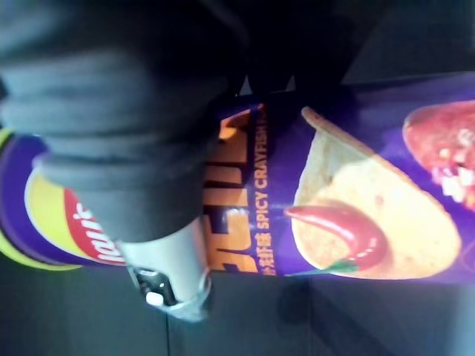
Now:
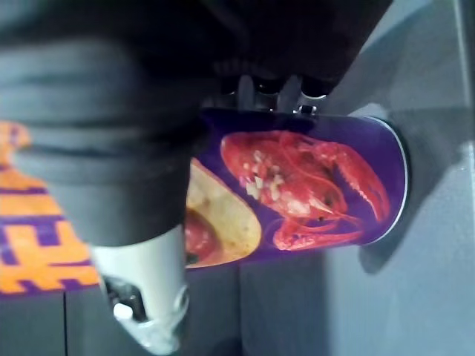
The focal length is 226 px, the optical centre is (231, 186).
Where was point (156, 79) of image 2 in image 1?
on the gripper
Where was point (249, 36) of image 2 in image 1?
on the gripper
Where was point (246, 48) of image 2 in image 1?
on the gripper
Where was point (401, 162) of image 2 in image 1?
out of view
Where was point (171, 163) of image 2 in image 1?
on the gripper
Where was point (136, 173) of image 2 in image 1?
on the gripper
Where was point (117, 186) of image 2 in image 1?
on the gripper
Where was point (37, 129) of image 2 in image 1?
on the gripper
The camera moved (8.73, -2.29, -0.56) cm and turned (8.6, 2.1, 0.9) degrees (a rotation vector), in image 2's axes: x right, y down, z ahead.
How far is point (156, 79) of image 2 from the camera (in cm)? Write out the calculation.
In image 1: it moves with the camera, so can't triangulate
Estimated depth ~ 4.8 cm
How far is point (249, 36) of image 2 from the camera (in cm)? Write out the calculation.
In image 1: it moves with the camera, so can't triangulate
Estimated depth ~ 6.5 cm
